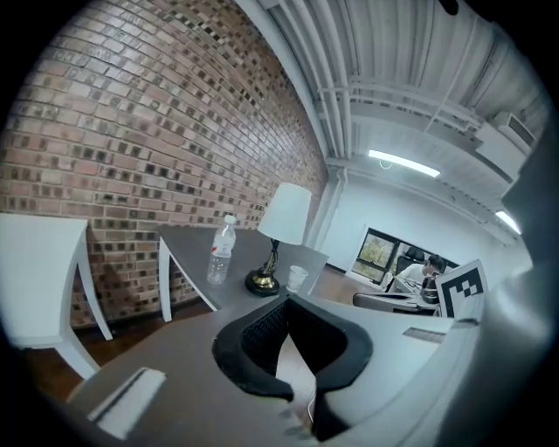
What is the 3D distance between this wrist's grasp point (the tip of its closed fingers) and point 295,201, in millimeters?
310

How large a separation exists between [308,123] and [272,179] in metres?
1.054

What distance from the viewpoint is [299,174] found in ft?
6.053

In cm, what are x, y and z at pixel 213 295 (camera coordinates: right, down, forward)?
(-21.0, 21.2, 34.3)

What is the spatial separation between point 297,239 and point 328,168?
3.099 metres

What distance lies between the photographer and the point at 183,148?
572 mm

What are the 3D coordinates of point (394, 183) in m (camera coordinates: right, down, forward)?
(2.323, -0.871, 2.205)

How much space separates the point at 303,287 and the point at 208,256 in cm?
45.7

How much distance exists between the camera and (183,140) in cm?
54.9

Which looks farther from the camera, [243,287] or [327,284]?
[327,284]

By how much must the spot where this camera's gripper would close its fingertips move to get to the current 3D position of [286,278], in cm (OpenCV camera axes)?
(1.0, 20.0, 49.5)

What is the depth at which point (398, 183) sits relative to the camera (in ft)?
7.002

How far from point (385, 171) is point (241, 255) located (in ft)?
10.070

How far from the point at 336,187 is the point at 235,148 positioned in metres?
2.722

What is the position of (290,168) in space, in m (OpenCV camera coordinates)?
(0.092, -0.729, 1.592)

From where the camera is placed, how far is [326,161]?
104.06 inches

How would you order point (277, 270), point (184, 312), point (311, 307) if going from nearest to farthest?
point (311, 307) < point (277, 270) < point (184, 312)

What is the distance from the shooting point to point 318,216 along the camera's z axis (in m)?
3.370

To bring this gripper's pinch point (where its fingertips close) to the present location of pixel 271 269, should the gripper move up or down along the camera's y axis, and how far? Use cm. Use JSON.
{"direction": "down", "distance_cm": 10.6}

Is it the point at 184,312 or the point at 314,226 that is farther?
the point at 314,226

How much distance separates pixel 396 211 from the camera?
2648 mm

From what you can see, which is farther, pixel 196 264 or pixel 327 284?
pixel 327 284

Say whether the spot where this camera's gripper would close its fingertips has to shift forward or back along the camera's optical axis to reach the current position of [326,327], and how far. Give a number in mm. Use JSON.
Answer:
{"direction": "back", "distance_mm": 47}

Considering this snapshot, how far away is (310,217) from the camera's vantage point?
3.055 meters

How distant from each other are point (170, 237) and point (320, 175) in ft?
9.019

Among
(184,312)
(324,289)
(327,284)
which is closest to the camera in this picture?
(184,312)

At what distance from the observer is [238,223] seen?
1.164 metres
